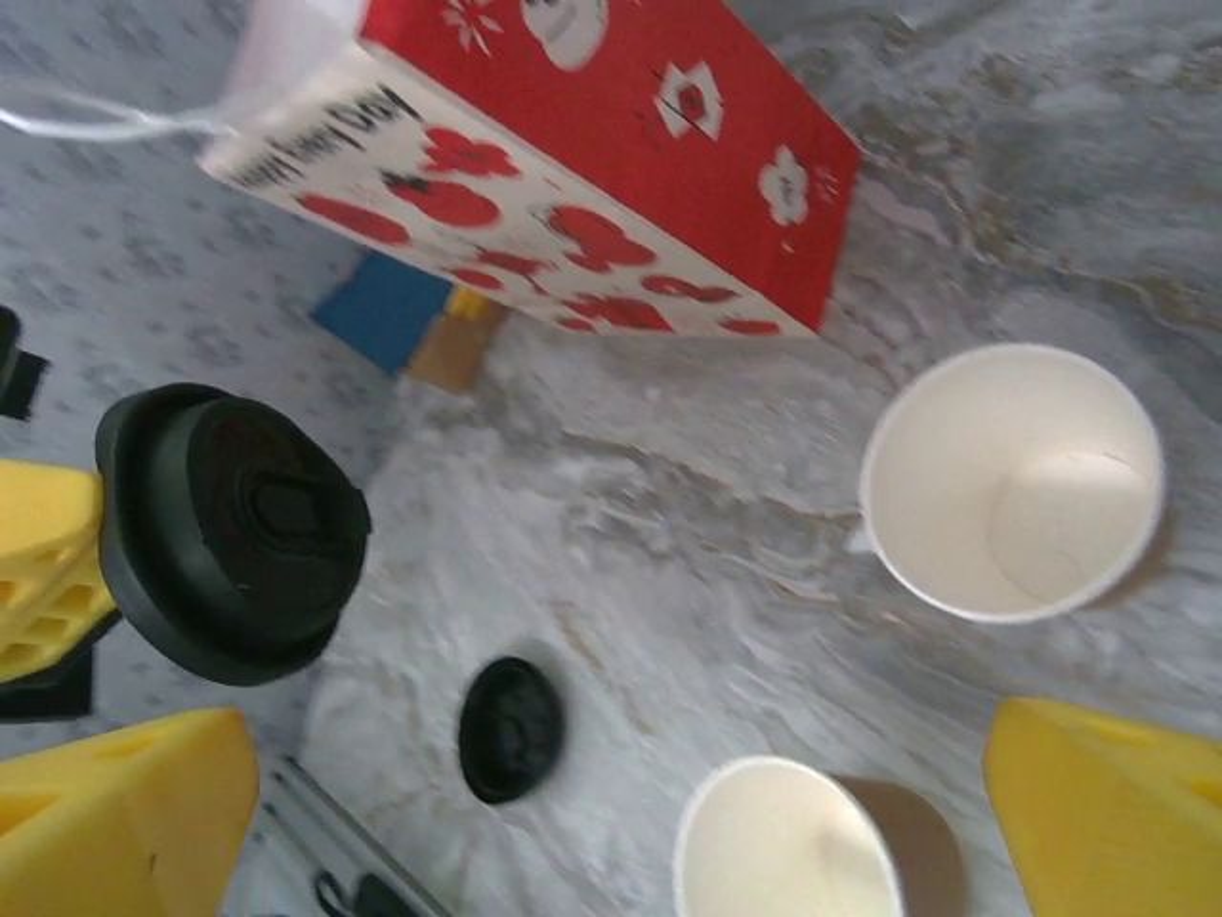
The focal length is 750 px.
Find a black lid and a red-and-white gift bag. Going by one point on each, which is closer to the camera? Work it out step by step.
Black lid: pixel (510, 725), depth ≈ 48.9 cm
Red-and-white gift bag: pixel (613, 167), depth ≈ 29.7 cm
Comparison: 29.7 < 48.9
Answer: red-and-white gift bag
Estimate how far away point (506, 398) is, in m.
0.60
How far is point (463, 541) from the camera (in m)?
0.60
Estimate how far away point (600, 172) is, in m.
0.29
